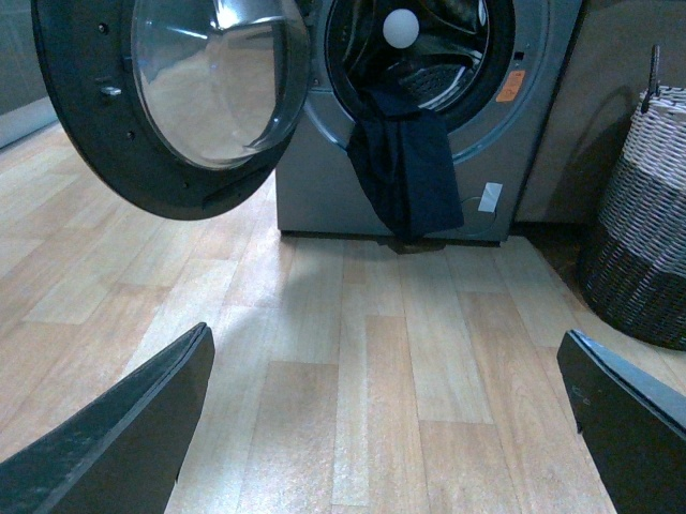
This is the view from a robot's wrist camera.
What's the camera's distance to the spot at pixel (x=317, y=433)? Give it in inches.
Roughly 27.0 inches from the viewpoint.

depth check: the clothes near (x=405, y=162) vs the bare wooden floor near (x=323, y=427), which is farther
The farther one is the clothes.

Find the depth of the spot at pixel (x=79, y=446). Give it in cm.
The spot at pixel (x=79, y=446) sits about 6.4 centimetres away.

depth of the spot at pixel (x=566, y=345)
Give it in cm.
Depth: 9.9 centimetres.

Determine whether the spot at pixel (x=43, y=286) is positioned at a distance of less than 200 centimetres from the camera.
Yes

